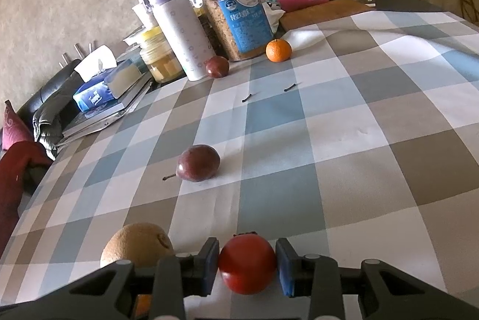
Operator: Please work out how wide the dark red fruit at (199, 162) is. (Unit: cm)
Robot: 3.9 centimeters
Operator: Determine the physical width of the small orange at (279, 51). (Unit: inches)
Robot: 1.5 inches
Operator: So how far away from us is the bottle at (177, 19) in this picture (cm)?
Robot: 38.5 centimeters
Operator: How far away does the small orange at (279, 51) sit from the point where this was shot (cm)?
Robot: 37.4 centimeters
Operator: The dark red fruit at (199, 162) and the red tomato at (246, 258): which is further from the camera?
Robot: the dark red fruit
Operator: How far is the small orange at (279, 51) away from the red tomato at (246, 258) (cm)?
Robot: 33.6 centimeters
